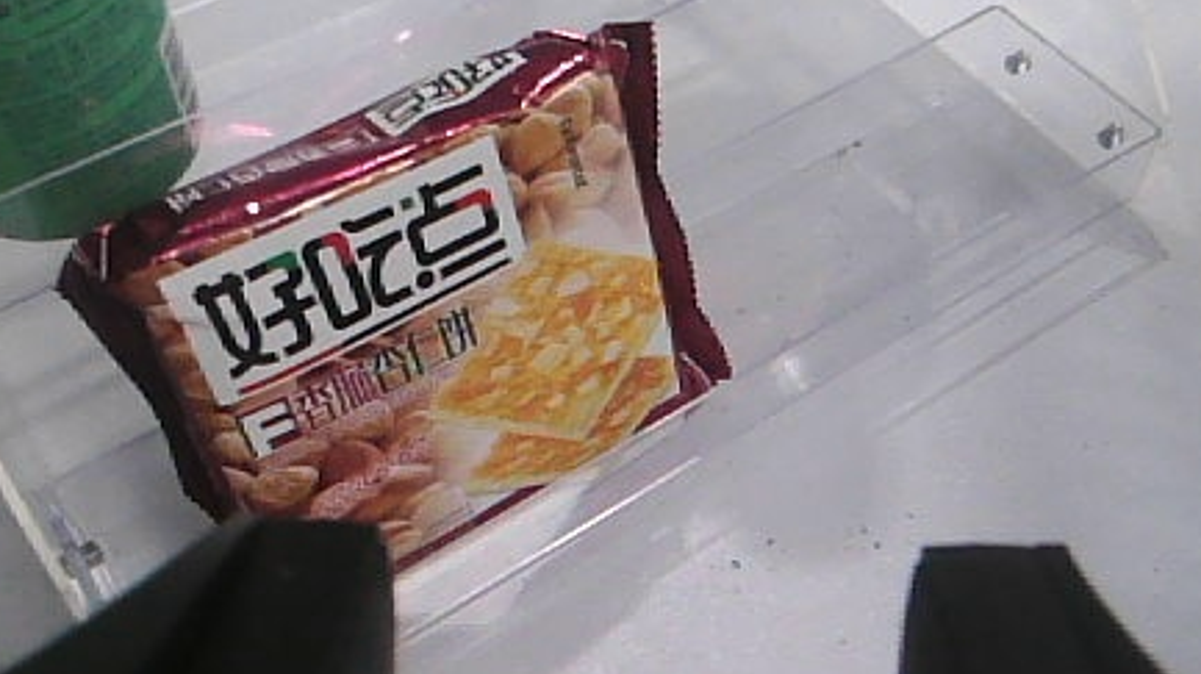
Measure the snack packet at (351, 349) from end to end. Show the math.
Real span ~ 13.6 cm
Edge pixels: (167, 432), (671, 206)
Span in pixels = sqrt((671 - 167)**2 + (432 - 206)**2) = 552 px
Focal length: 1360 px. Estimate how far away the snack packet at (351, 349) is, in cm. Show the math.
Distance = focal length * real span / span in pixels = 1360 * 13.6 / 552 = 33.5 cm
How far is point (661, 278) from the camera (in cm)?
36.6
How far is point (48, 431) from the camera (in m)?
0.408
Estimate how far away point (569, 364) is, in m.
0.356
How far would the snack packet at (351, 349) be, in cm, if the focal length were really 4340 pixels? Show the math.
Distance = focal length * real span / span in pixels = 4340 * 13.6 / 552 = 106.9 cm
